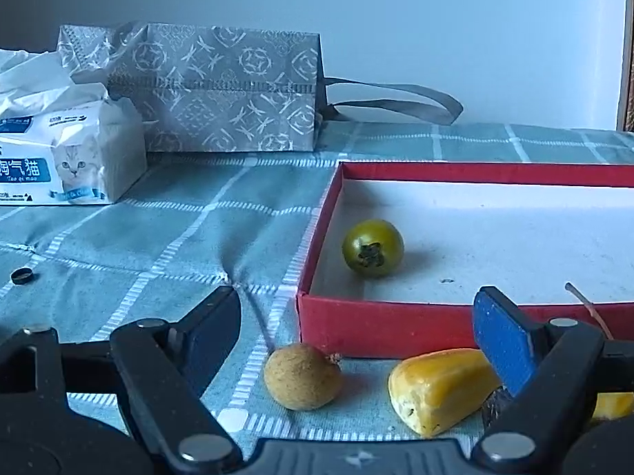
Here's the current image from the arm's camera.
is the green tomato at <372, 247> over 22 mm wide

Yes

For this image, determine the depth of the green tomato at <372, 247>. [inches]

About 11.1 in

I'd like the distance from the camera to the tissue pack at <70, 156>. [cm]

About 37.1 cm

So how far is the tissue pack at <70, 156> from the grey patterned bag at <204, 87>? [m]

About 0.163 m

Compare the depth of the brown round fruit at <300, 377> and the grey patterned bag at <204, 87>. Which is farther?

The grey patterned bag

